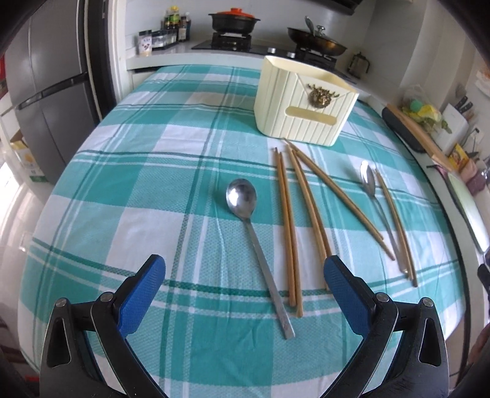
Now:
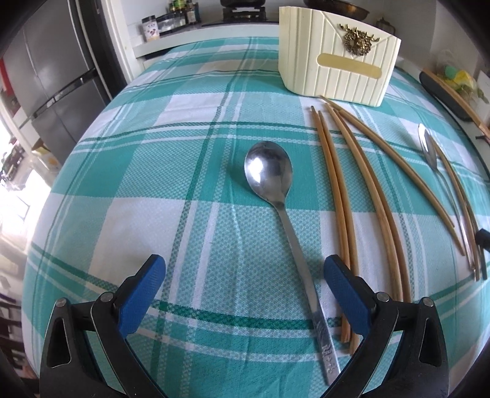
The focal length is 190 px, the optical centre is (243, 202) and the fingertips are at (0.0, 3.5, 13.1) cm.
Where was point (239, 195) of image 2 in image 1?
[221, 212]
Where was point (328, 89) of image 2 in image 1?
[291, 133]
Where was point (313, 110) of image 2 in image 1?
[276, 151]
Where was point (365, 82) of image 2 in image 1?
[322, 128]
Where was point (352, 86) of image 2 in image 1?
[310, 131]
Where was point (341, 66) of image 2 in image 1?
[303, 116]
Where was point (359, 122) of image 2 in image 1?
[310, 161]
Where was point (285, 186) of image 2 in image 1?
[251, 208]
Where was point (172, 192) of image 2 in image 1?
[175, 207]
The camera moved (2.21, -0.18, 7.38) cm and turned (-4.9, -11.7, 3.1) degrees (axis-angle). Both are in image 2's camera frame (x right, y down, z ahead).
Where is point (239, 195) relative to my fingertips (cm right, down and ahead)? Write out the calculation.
In image 1: (221, 212)
Lens distortion: small
With the camera's turn undone = (221, 212) rotated by (4.9, 11.7, -3.1) degrees = (260, 196)
Parallax in x = 260 - 239 = 21 px
Pixels from centre = 260 - 243 = 17 px
Depth = (focal length × move right - pixels from centre × move ahead) / parallax = (190 × 2.21 - 17 × 7.38) / 21 = (419.9 - 125.46) / 21 = 294.44 / 21 = 14.0 cm
Right of the camera = (x - centre x) × depth / focal length = (239 - 243) × 14.0 / 190 = -0.3 cm
Down from the camera = (y - centre y) × depth / focal length = (195 - 202) × 14.0 / 190 = -0.5 cm
Offset = (right, down, depth) - fingertips = (-0.3, -0.5, 14.0) - (0.0, 3.5, 13.1) = (-0.3, -4.0, 0.9) cm
Between the fingers? no
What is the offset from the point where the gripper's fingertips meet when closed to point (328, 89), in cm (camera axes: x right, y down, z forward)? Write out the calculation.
In image 1: (291, 133)
Lens distortion: too large to triangulate
Estimated depth ≈ 20.1 cm
Right of the camera ≈ 11.4 cm
Down from the camera ≈ -15.1 cm
Offset = (right, down, depth) - fingertips = (11.4, -15.1, 20.1) - (0.0, 3.5, 13.1) = (11.4, -18.6, 7.0) cm
Between the fingers? no
